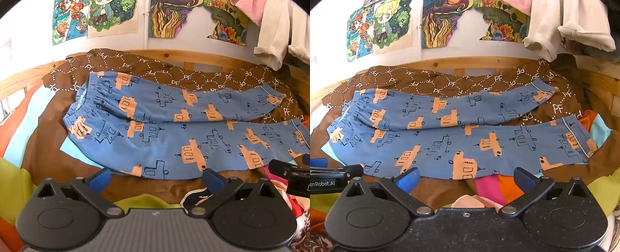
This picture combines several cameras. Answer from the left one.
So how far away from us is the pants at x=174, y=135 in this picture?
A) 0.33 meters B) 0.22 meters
A
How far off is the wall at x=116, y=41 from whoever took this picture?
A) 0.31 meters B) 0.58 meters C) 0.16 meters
B
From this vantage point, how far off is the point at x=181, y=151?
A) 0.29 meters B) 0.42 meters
A
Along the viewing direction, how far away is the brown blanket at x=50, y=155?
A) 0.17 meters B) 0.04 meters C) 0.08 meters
A
